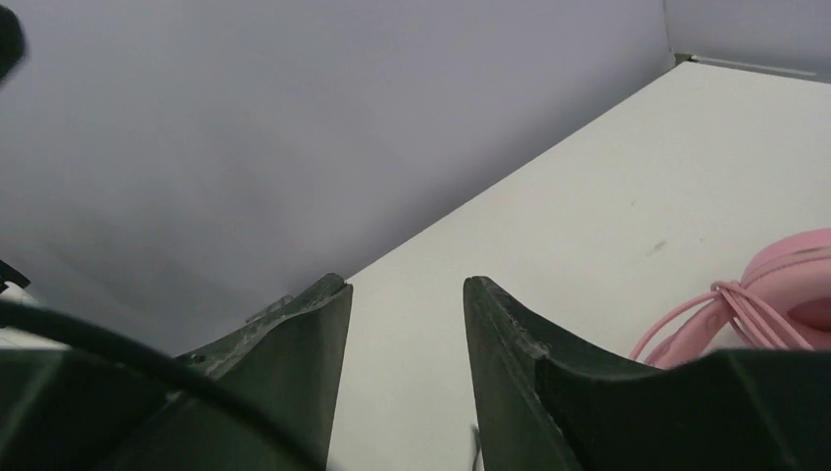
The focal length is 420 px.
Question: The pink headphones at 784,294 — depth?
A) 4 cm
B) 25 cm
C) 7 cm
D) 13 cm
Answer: B

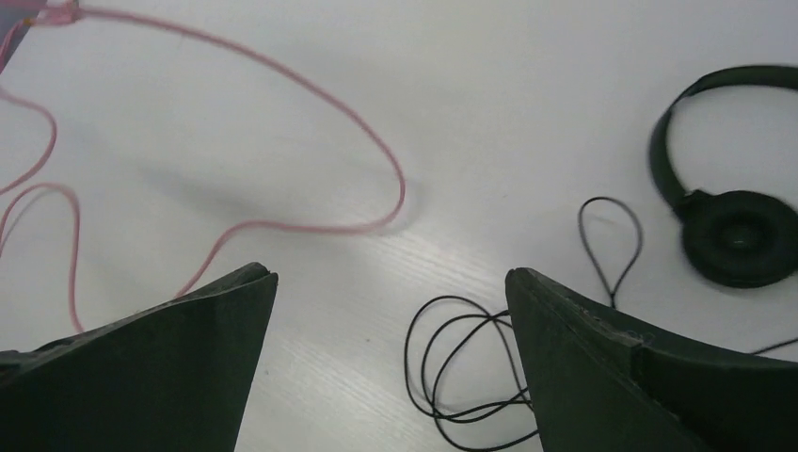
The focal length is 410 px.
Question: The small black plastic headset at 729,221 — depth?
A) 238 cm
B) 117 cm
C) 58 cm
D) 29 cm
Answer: D

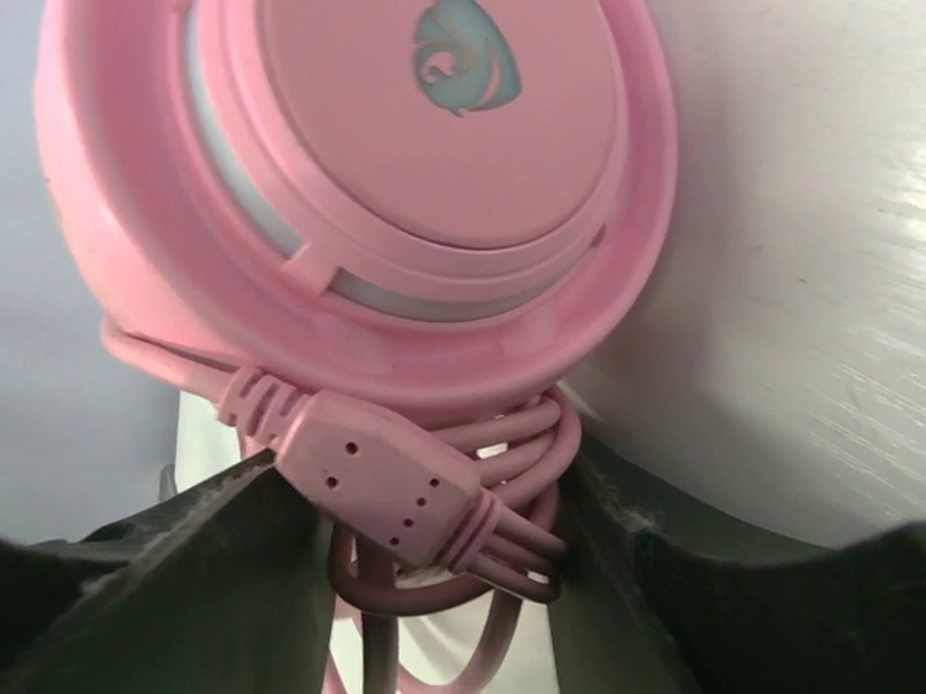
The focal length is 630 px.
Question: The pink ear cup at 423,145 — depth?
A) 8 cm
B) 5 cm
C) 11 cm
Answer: A

